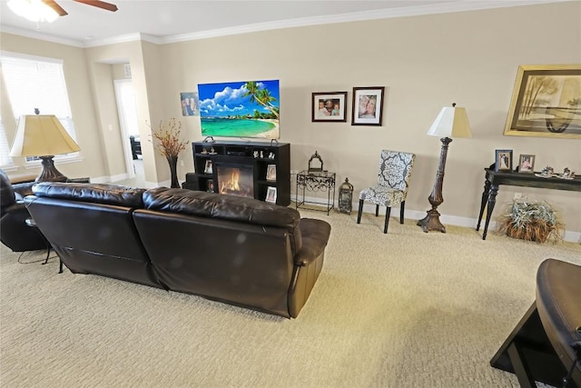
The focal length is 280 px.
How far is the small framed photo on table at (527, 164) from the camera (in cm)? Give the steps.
Edge pixels: (526, 154), (527, 172)
Actual span ≈ 20.1 cm
Span in the image = √((527 - 526)² + (172 - 154)²) = 18 px
Distance = focal length · actual span / span in the image = 280 · 20.1 / 18 = 312.7 cm
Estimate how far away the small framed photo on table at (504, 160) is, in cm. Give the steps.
Edge pixels: (503, 149), (503, 170)
Actual span ≈ 23.9 cm
Span in the image = 170 - 149 = 21 px
Distance = focal length · actual span / span in the image = 280 · 23.9 / 21 = 318.7 cm
